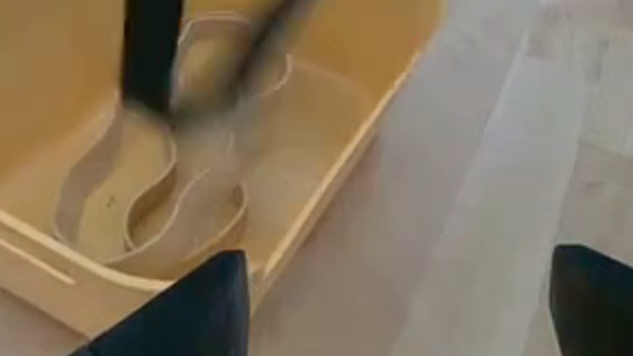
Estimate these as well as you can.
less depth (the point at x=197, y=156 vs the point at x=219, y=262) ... The point at x=219, y=262.
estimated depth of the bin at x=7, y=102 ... 29 cm.
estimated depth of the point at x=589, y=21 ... 43 cm.
